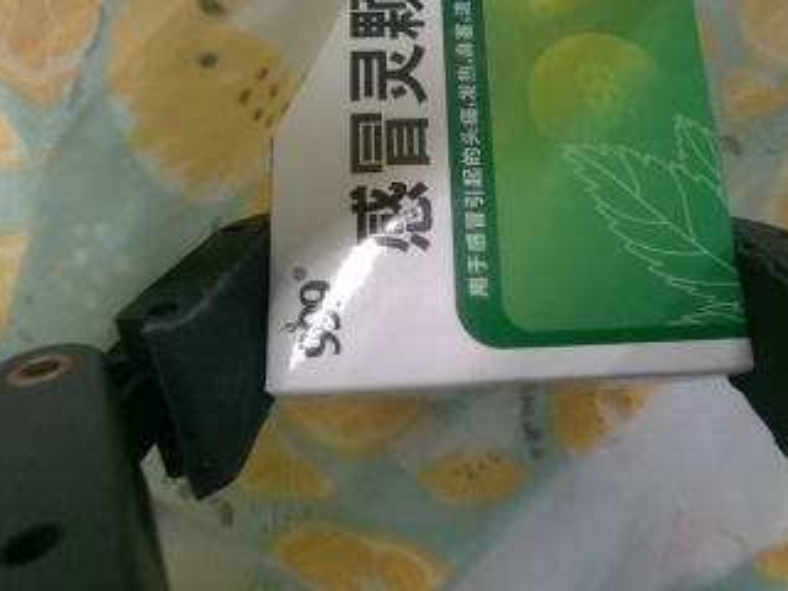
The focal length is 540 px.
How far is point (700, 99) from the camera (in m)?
0.082
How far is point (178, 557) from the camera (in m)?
0.143
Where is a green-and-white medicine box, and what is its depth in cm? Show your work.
Position in the image: (503, 237)
Edges: (274, 197), (725, 197)
Size in the image = 725 - 274 = 451 px
Real size: about 6.5 cm
Distance from the camera = focal length * real size / size in the image = 540 * 6.5 / 451 = 7.8 cm
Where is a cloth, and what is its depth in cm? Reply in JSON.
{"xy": [510, 486], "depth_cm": 15.8}
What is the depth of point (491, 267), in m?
0.073
